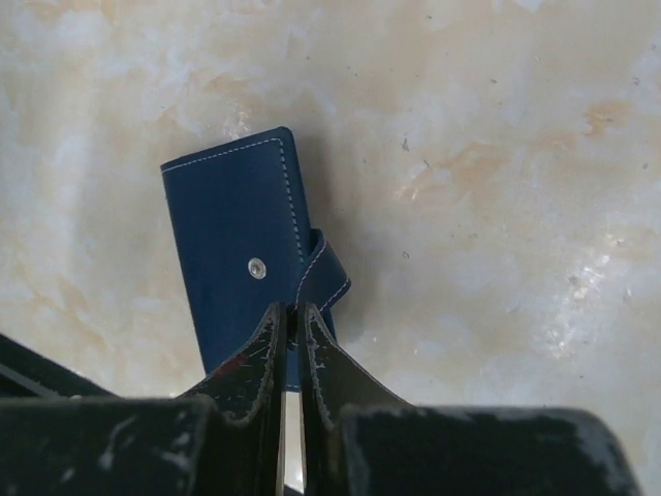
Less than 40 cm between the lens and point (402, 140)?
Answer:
yes
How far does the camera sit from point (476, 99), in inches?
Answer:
Point (476, 99) is at a depth of 7.1 in.
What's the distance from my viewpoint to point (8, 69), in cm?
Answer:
Point (8, 69) lies at roughly 23.1 cm from the camera.
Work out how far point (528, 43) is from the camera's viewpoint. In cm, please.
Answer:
Point (528, 43) lies at roughly 17.2 cm from the camera.
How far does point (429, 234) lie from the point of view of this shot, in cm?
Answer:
Point (429, 234) has a depth from the camera of 19.1 cm.
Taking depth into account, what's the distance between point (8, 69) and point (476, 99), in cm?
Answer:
Taking depth into account, point (8, 69) and point (476, 99) are 24.0 cm apart.
